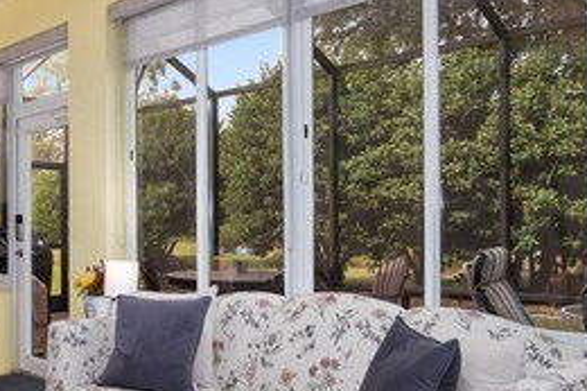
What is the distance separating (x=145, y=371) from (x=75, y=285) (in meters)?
1.58

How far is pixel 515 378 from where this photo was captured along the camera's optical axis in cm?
244

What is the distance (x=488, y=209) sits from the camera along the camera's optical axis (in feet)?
9.76

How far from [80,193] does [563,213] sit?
2948 millimetres

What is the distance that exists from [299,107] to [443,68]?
72 cm

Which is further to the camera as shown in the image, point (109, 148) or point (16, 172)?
point (16, 172)

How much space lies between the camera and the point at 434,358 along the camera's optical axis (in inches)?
91.5

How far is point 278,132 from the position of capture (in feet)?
12.0

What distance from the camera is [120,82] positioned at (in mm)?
4469

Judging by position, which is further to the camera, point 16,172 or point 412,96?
point 16,172

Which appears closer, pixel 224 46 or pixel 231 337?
pixel 231 337

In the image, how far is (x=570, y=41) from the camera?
2.81 metres

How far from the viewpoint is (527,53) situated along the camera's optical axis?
2.91m

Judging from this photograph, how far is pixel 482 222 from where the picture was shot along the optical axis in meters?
2.98

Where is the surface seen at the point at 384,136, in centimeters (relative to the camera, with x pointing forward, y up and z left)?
(329, 25, -37)

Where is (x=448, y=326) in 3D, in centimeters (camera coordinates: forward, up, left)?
(263, -45, -51)

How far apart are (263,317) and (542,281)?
1.10 metres

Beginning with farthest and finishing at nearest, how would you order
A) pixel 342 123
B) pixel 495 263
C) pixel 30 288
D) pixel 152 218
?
1. pixel 30 288
2. pixel 152 218
3. pixel 342 123
4. pixel 495 263

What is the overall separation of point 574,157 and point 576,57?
34cm

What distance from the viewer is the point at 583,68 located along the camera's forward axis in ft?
9.10

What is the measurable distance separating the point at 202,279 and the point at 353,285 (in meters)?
0.98

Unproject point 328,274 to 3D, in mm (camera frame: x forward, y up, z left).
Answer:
(3497, -371, -147)

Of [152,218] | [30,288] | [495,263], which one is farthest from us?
[30,288]
